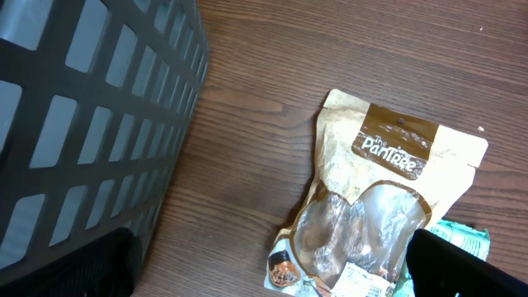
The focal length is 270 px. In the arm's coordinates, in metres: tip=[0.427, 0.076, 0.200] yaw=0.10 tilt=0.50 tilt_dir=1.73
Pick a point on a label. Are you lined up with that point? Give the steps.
Label: pixel (394, 139)
Where the gripper would land: (269, 188)
Offset right in the image ~ 0.123 m
Offset up in the image ~ 0.053 m
Image right, in the arm's axes = (cos(yaw), sin(yaw)) = (cos(0.10), sin(0.10)) = (0.995, 0.100)
Image up, in the arm's axes = (-sin(yaw), cos(yaw)) = (-0.100, 0.995)
Move = offset right * image right + offset up * image up = 0.123 * (0.995, 0.100) + 0.053 * (-0.100, 0.995) = (0.117, 0.065) m
Target = tip + move = (0.427, 0.076) + (0.117, 0.065) = (0.544, 0.141) m
Length of the move = sqrt(0.117**2 + 0.065**2) = 0.134 m
Lined up (within 0.02 m)? 0.134 >= 0.02, so no
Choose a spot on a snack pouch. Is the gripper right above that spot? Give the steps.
Snack pouch: pixel (397, 162)
Where the gripper would land: (269, 188)
Offset right in the image ~ 0.125 m
Offset up in the image ~ 0.031 m
Image right, in the arm's axes = (cos(yaw), sin(yaw)) = (cos(0.10), sin(0.10)) = (0.995, 0.100)
Image up, in the arm's axes = (-sin(yaw), cos(yaw)) = (-0.100, 0.995)
Move = offset right * image right + offset up * image up = 0.125 * (0.995, 0.100) + 0.031 * (-0.100, 0.995) = (0.121, 0.043) m
Target = tip + move = (0.427, 0.076) + (0.121, 0.043) = (0.548, 0.119) m
Length of the move = sqrt(0.121**2 + 0.043**2) = 0.128 m
Lined up (within 0.02 m)? 0.128 >= 0.02, so no
